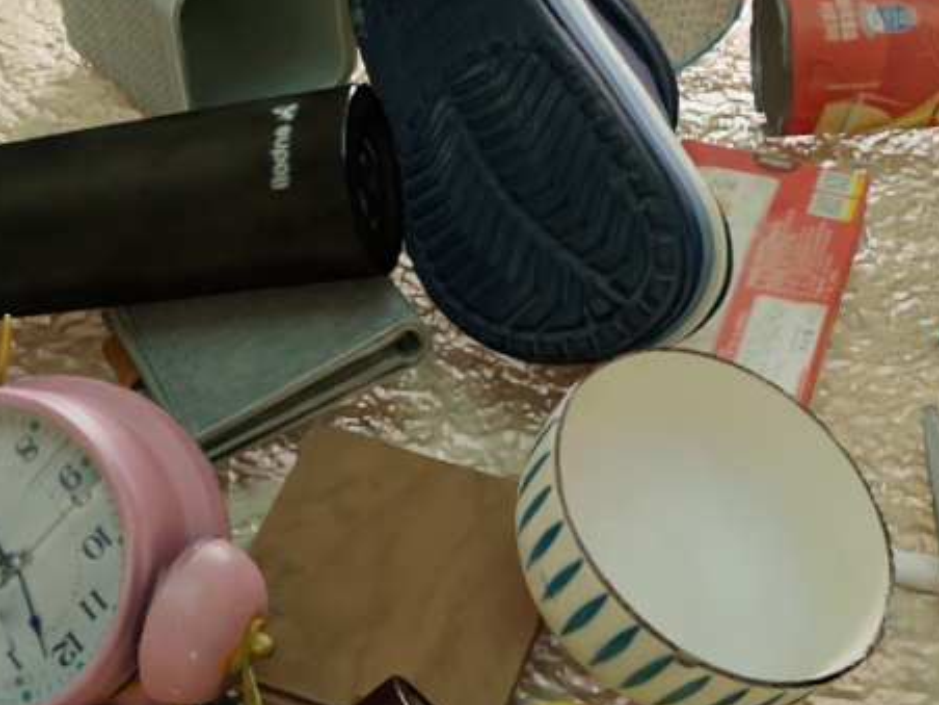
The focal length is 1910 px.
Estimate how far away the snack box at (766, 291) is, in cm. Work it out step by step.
Opposite edges: (849, 171), (803, 404)
Physical size ≈ 8.8 cm
Apparent size = sqrt((849 - 803)^2 + (404 - 171)^2) = 237 px
Depth = focal length * physical size / apparent size = 1910 * 8.8 / 237 = 70.9 cm
